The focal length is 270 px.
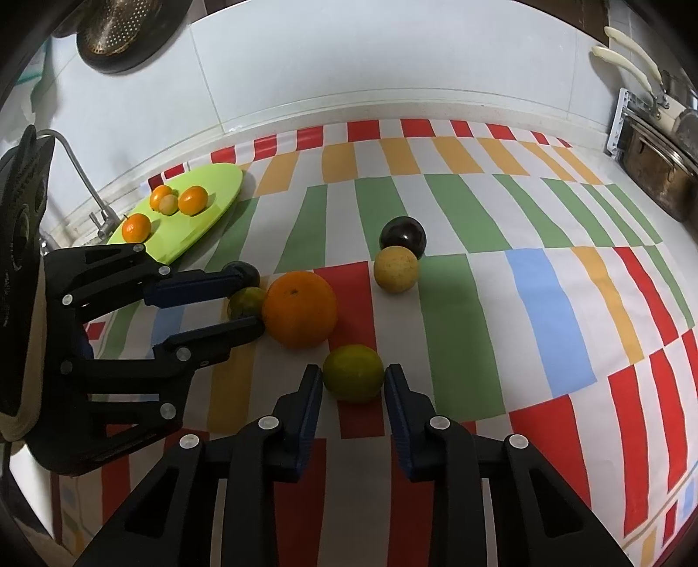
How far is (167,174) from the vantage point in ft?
1.07

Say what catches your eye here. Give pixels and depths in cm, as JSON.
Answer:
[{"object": "smoother green fruit", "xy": [354, 373], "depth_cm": 11.4}, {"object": "dimpled orange", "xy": [300, 309], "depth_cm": 12.7}]

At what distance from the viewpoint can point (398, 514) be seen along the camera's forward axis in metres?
0.09

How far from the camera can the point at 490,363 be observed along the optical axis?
0.13 m

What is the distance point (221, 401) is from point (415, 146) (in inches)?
12.87

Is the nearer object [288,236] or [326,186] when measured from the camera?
[288,236]

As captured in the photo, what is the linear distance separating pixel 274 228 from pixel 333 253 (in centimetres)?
6.6

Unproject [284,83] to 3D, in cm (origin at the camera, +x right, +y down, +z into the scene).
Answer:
(-9.4, -29.7, 27.0)

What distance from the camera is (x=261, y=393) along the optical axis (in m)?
0.14

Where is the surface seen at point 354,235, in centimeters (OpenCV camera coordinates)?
(0.1, -4.8, 19.8)

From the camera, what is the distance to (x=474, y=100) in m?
0.29

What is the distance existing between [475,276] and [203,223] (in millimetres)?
238

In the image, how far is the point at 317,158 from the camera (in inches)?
11.44

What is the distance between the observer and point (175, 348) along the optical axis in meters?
0.10

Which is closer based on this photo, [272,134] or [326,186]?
[326,186]

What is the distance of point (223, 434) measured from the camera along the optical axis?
12.2 centimetres

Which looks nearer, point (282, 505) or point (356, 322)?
point (282, 505)

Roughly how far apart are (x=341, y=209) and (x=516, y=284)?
15.0cm
